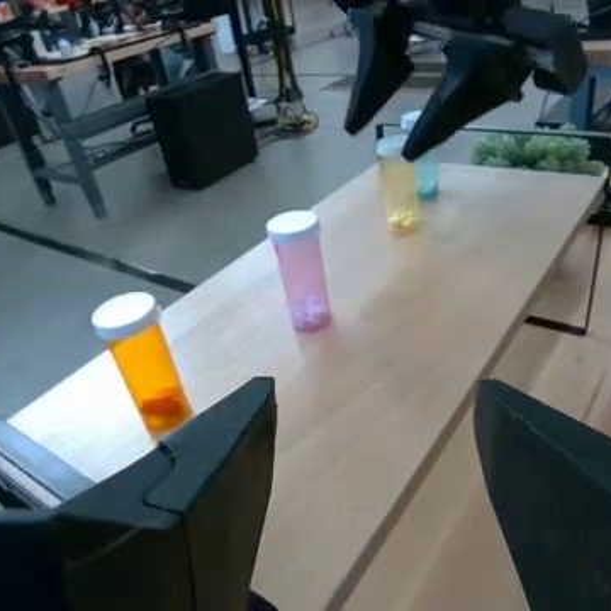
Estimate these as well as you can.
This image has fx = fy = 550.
- How far am I from the yellow bottle at 394,168, measured at the fingertips?
- about 26.3 cm
- how far till the fingertips are even with the orange medicine bottle at 126,316
- about 11.0 cm
- What is the separation between the fingertips and the pink bottle at 292,228?
- about 17.5 cm
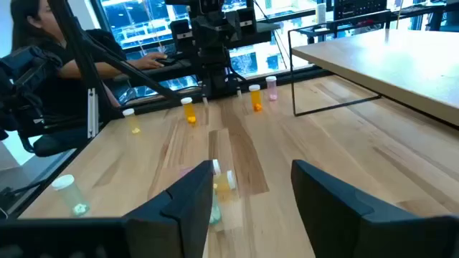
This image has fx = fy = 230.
- How far am I from the white cap at 64,180, measured at the fingertips?
- about 34.6 cm
